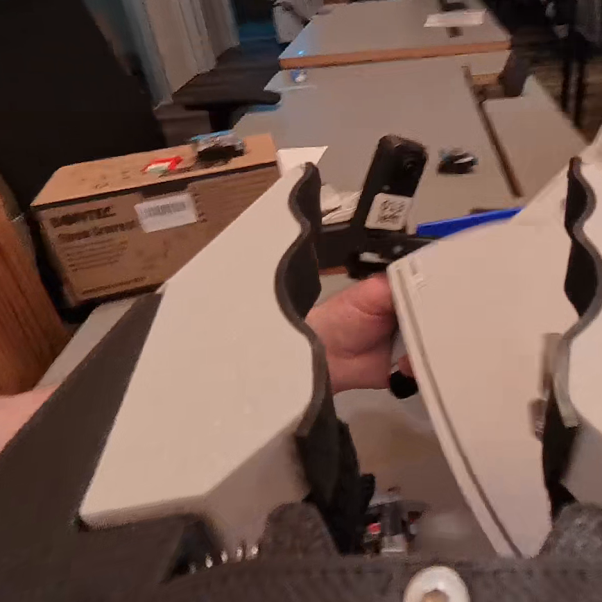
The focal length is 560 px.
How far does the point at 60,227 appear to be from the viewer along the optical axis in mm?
762

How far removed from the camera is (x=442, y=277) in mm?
302

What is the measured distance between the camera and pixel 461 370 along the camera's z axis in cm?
25.6

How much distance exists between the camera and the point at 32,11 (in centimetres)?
123.9

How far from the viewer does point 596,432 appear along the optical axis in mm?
65

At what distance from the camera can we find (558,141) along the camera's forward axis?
3.177 ft
